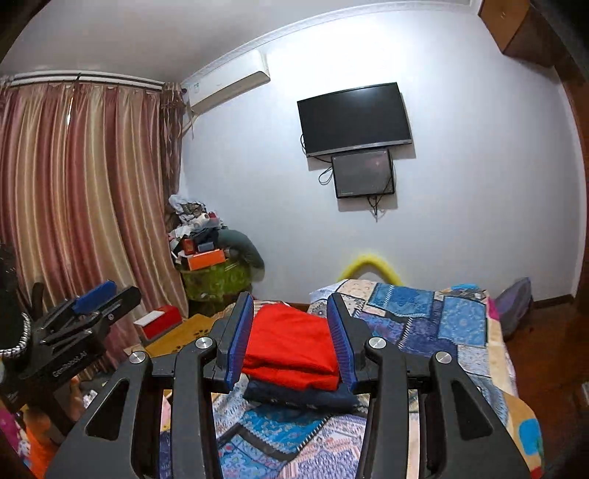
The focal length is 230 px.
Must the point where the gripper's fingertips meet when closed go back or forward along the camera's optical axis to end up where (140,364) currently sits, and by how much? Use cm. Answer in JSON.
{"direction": "back", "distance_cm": 7.0}

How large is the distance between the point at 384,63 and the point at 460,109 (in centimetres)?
61.2

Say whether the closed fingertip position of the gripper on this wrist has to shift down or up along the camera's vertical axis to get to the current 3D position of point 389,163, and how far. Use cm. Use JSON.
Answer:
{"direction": "up", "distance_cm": 54.7}

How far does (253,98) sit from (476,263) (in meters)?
2.126

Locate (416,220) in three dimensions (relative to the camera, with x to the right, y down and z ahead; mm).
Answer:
(853, -163, 1312)

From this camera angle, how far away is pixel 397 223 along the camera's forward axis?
137.5 cm

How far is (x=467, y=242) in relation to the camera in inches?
46.38

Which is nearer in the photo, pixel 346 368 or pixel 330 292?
pixel 346 368

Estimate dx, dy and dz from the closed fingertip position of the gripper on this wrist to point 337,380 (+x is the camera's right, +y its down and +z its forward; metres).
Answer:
(0.101, 0.242, 0.269)

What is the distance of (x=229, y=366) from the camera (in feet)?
0.225

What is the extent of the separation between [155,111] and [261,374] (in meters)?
2.346

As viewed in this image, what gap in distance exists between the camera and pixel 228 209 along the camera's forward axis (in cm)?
191.4

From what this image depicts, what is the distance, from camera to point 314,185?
1.555 meters

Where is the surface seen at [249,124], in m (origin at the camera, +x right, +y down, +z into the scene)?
(-0.308, -0.987, 1.646)

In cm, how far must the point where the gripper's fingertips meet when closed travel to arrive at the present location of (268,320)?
43.7

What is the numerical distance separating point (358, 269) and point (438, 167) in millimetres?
912

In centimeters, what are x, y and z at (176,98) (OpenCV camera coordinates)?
(-112.4, -148.7, 174.9)

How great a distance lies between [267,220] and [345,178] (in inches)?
28.02

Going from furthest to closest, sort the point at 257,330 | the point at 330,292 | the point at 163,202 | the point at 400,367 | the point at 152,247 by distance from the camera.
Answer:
the point at 163,202, the point at 152,247, the point at 330,292, the point at 257,330, the point at 400,367

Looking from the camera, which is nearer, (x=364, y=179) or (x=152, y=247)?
(x=364, y=179)

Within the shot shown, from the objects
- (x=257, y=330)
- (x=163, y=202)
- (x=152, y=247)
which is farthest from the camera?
(x=163, y=202)

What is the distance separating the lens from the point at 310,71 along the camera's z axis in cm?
132.6

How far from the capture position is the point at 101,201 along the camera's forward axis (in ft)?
4.001

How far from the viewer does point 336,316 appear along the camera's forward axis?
95 millimetres

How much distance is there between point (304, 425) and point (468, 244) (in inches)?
58.22

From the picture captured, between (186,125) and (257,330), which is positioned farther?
(186,125)

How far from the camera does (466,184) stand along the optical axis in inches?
43.09
